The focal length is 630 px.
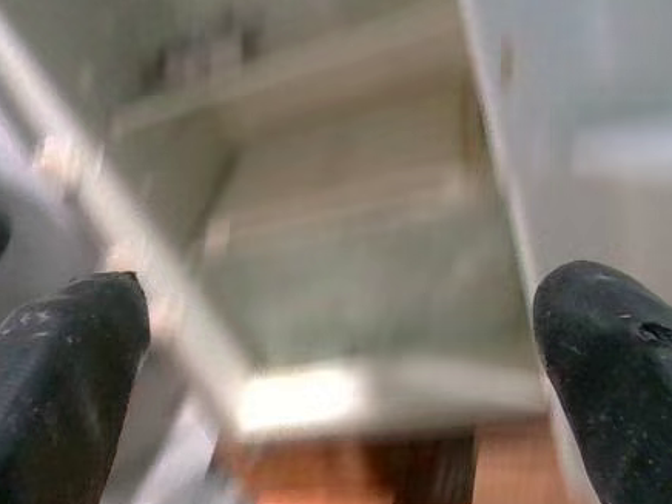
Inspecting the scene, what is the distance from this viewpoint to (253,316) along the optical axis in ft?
2.603

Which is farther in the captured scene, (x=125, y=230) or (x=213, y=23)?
(x=213, y=23)

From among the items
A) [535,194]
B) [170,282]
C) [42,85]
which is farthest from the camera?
[170,282]

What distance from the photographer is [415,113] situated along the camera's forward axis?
2.482 feet

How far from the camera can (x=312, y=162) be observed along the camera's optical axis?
0.760 meters

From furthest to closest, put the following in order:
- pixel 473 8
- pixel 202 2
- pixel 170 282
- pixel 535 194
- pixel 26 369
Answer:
1. pixel 202 2
2. pixel 170 282
3. pixel 535 194
4. pixel 473 8
5. pixel 26 369

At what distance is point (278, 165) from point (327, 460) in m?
0.405

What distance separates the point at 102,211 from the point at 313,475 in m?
0.487

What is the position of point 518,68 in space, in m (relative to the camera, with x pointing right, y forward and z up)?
(0.092, 0.323, 0.093)

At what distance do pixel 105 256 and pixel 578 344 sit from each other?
2.020ft

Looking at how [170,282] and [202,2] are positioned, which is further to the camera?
[202,2]

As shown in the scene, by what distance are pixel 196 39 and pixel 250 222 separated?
0.847 ft

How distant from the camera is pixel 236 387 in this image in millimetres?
772

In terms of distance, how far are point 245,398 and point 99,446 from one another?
73.1cm

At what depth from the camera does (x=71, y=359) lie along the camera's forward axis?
7.1 centimetres

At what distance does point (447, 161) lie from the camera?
0.625m

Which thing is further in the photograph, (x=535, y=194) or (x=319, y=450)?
(x=319, y=450)

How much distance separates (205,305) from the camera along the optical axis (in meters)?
0.733

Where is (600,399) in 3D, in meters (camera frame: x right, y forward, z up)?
(0.034, 0.082, -0.019)

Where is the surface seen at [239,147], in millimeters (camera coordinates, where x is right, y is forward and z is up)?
(-136, 870, 145)

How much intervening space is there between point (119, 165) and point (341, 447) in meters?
0.465

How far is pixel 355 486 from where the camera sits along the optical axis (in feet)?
2.833

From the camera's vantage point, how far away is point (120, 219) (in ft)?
2.044
